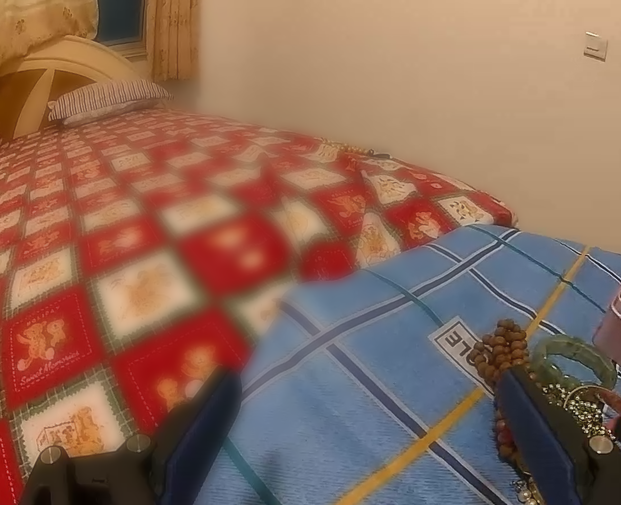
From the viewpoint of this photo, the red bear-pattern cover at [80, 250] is 0.298 m away.
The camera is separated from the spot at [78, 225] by 0.358 m.
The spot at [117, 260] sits 0.283 m from the camera.
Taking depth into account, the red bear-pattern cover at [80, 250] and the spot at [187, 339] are 0.178 m apart.
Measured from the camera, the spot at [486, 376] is 0.179 m away.
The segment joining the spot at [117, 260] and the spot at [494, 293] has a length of 0.324 m.
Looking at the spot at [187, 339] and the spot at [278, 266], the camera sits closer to the spot at [187, 339].
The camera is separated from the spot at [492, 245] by 0.305 m.
